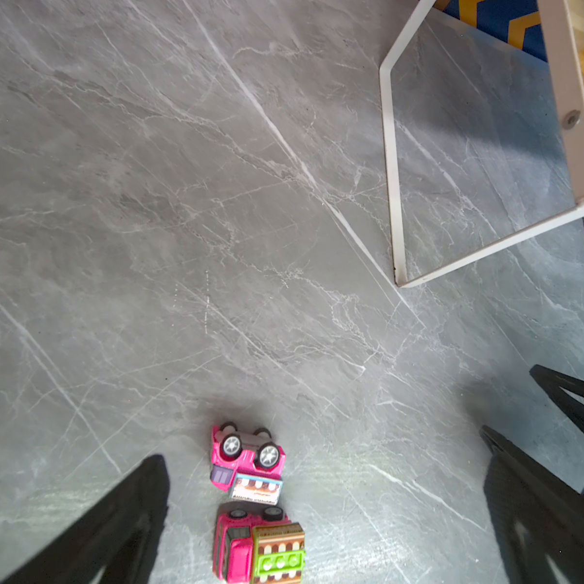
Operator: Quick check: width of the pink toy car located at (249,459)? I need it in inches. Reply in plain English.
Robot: Close to 1.7 inches.
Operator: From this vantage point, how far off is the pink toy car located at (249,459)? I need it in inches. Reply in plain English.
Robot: About 7.6 inches.
